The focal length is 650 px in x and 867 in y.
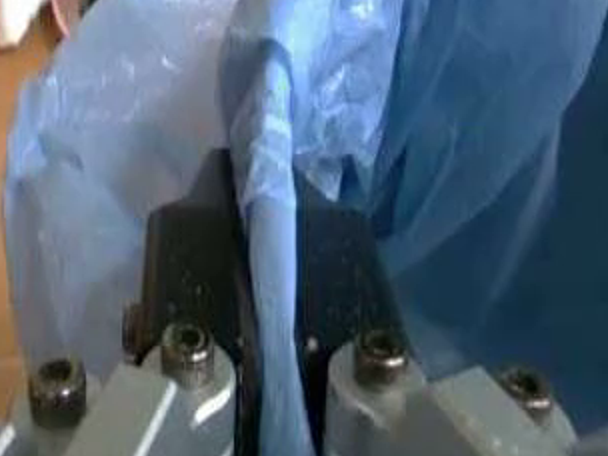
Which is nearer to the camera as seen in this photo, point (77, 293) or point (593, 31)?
point (77, 293)

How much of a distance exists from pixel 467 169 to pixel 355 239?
10.4 centimetres

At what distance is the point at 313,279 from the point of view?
3.99 inches

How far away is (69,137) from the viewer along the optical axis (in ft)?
0.535

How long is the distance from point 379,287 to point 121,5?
12.3cm

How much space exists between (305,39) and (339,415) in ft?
0.183

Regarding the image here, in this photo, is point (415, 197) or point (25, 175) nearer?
point (25, 175)

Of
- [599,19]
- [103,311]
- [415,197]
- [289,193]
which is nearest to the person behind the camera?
[289,193]

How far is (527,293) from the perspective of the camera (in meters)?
0.235

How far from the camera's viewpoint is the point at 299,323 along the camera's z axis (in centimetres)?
9.4

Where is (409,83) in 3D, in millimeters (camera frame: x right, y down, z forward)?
(27, -29, 178)

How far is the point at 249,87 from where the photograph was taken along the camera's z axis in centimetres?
12.0

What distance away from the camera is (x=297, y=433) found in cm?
9.8

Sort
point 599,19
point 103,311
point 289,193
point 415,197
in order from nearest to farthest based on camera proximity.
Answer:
1. point 289,193
2. point 103,311
3. point 599,19
4. point 415,197

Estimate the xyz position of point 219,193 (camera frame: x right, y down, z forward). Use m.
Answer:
(-0.016, -0.005, 0.122)

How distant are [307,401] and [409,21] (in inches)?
3.55

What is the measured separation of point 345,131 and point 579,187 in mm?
95

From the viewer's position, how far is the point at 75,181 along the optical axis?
15.7 centimetres

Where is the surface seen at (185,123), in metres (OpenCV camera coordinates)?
(-0.031, -0.021, 0.167)

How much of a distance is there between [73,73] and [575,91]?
0.459ft

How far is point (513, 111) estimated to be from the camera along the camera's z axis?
19.3 cm

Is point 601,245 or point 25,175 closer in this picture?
point 25,175

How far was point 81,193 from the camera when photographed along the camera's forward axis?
15.6 centimetres
